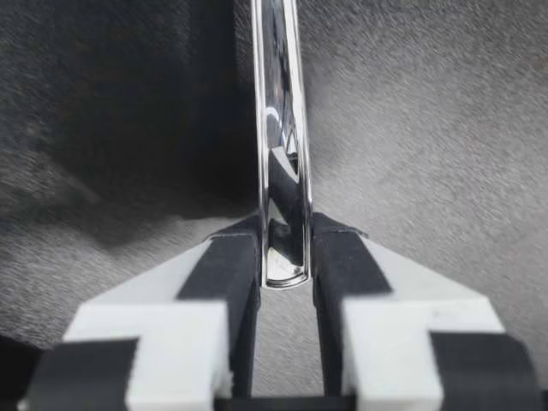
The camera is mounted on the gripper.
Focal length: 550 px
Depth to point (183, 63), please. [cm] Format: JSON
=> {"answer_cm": 12.9}
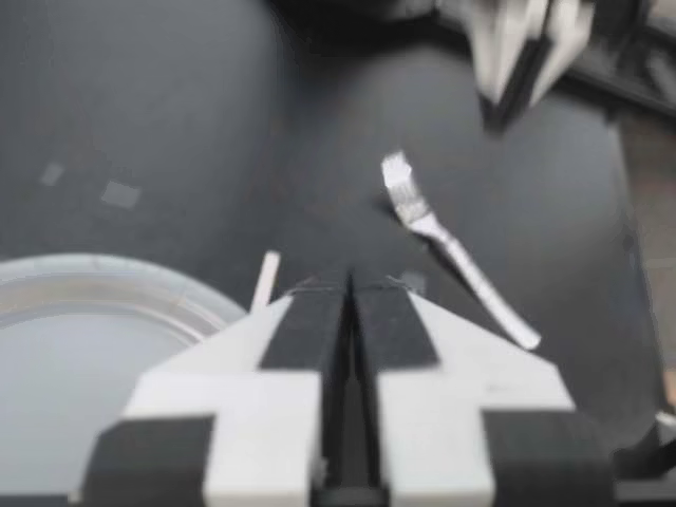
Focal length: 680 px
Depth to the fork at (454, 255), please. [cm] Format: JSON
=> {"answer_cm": 43.7}
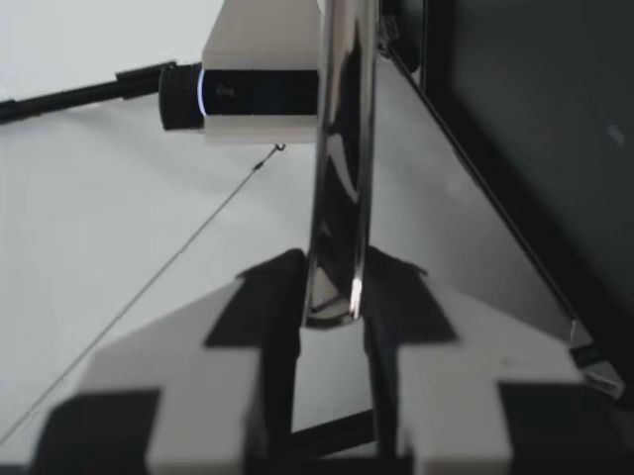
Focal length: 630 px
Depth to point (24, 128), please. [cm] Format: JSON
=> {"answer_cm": 76.8}
